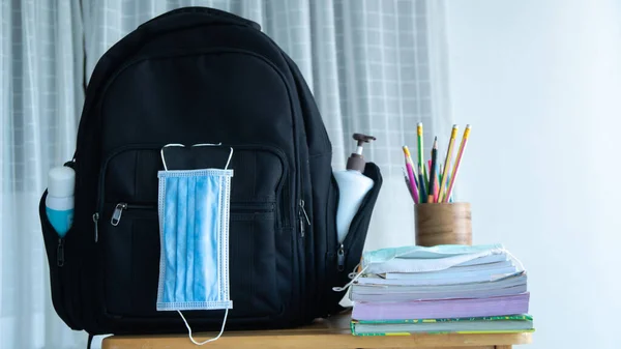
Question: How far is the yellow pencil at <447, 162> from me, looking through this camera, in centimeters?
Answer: I'd say 157.8 centimeters.

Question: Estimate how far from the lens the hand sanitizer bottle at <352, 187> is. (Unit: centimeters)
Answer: Maybe 149.8 centimeters.

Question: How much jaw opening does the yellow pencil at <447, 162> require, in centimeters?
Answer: About 0.8 centimeters across.

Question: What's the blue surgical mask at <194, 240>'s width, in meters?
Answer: Somewhere near 0.085 meters.

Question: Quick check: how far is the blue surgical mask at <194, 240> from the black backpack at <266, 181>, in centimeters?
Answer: Best guess: 12.6 centimeters.

